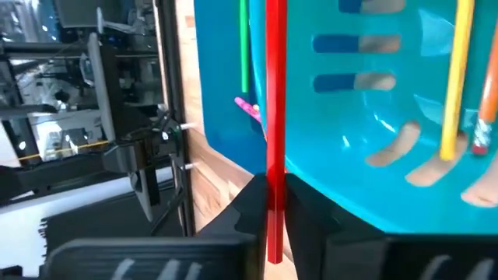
From the hand's current position, the pencil located at <462, 37> is to the right.
Only counting the approach direction, the pencil located at <462, 37> is forward of the fingertip plane by 6 cm.
